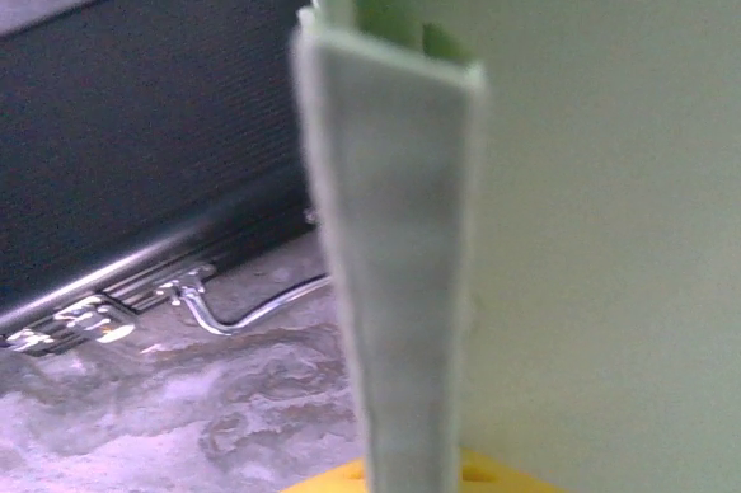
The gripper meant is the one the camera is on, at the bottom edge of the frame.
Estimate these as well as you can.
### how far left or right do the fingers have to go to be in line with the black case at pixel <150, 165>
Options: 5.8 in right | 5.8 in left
5.8 in left

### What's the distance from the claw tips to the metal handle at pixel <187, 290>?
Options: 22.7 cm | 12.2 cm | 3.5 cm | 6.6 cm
22.7 cm

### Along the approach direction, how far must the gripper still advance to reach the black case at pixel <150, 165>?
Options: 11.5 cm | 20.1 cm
20.1 cm

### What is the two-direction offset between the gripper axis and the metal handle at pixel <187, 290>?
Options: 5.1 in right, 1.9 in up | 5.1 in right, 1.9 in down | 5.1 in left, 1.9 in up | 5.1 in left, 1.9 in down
5.1 in left, 1.9 in down

